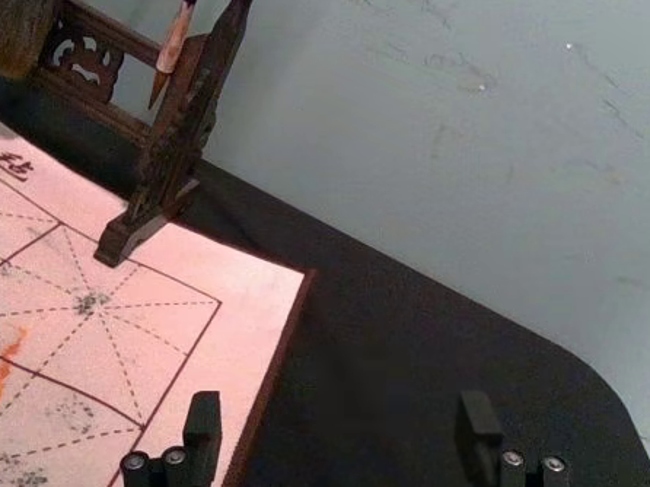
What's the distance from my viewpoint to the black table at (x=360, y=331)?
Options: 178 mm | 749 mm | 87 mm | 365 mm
365 mm
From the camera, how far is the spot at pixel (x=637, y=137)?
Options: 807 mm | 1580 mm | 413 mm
413 mm
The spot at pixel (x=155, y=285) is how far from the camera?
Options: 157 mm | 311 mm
311 mm
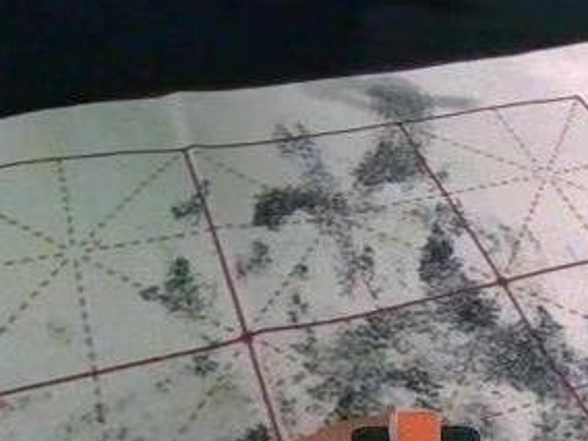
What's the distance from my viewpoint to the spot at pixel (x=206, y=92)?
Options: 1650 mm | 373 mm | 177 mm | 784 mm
373 mm
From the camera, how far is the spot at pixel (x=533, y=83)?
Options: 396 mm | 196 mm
396 mm
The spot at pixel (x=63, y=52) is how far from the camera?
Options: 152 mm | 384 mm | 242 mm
384 mm
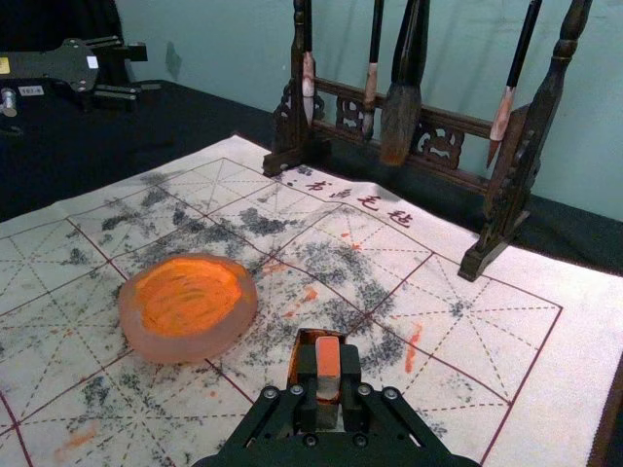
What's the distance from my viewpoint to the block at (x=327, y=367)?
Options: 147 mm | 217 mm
147 mm
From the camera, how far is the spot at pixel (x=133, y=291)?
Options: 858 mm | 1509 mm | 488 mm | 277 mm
277 mm
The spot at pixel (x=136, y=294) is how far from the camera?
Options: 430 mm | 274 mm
274 mm
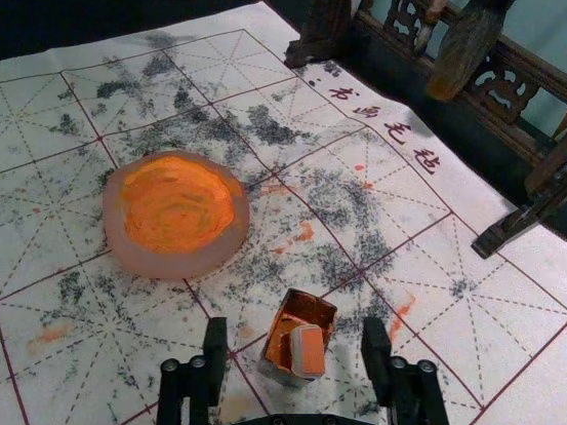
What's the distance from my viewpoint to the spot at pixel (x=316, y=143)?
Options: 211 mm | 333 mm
333 mm
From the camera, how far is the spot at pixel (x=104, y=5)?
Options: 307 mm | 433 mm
433 mm
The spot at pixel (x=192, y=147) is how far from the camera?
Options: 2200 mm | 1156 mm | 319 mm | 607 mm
319 mm
